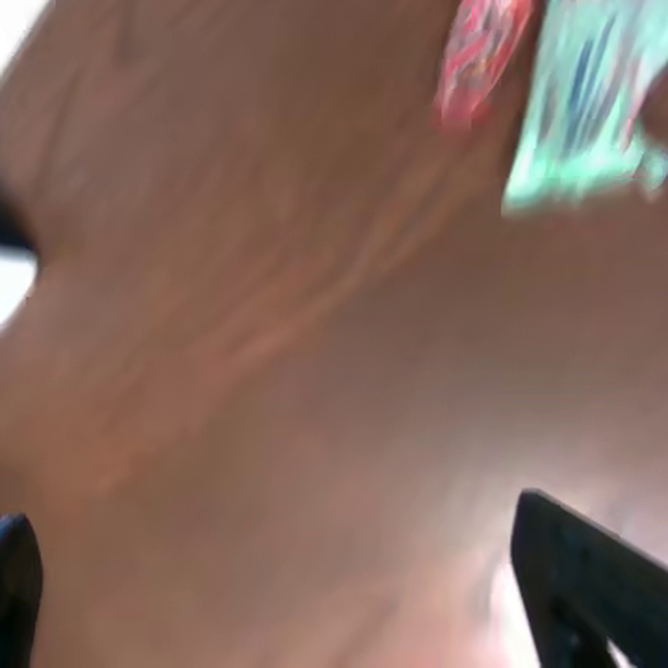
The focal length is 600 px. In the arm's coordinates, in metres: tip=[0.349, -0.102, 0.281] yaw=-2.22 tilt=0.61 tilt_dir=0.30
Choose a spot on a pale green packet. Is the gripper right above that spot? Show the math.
Pale green packet: at (611, 39)
Spot straight below the gripper: (509, 352)
Error right in the image ≈ 0.044 m
Error up in the image ≈ 0.155 m
Image right, in the arm's axes = (cos(yaw), sin(yaw)) = (cos(-2.22), sin(-2.22)) = (-0.605, -0.797)
Image up, in the arm's axes = (-sin(yaw), cos(yaw)) = (0.797, -0.605)
Move = error right × image right + error up × image up = 0.044 × (-0.605, -0.797) + 0.155 × (0.797, -0.605) = (0.097, -0.129) m
New position = tip + move = (0.349, -0.102) + (0.097, -0.129) = (0.446, -0.231) m
Distance to move = √(0.097² + (-0.129)²) = 0.161 m
Lined up (within 0.02 m)? 0.161 ≥ 0.02, so no
